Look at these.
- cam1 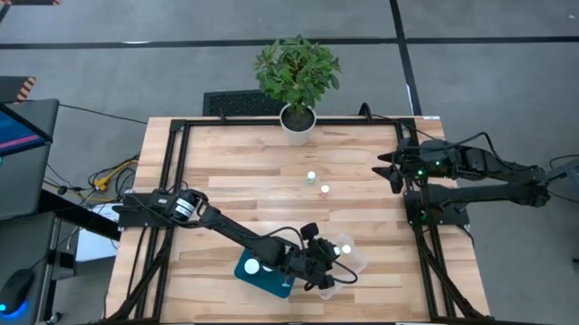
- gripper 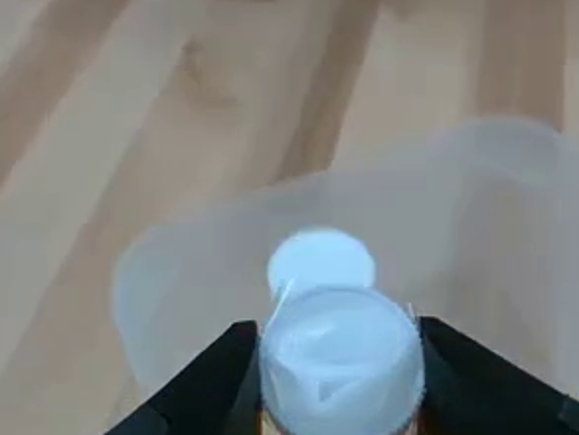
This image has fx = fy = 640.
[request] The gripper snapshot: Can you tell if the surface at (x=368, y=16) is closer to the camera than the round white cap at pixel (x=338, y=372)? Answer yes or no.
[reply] No.
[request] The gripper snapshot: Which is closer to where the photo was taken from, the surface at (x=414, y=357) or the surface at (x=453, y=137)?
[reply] The surface at (x=414, y=357) is in front.
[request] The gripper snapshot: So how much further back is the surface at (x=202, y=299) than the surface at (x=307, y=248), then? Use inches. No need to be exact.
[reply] 3 inches, approximately.
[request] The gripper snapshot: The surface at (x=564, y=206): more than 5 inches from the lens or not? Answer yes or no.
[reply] Yes.
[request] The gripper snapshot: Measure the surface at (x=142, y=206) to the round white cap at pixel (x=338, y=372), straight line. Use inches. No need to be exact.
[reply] About 7 inches, straight-line.
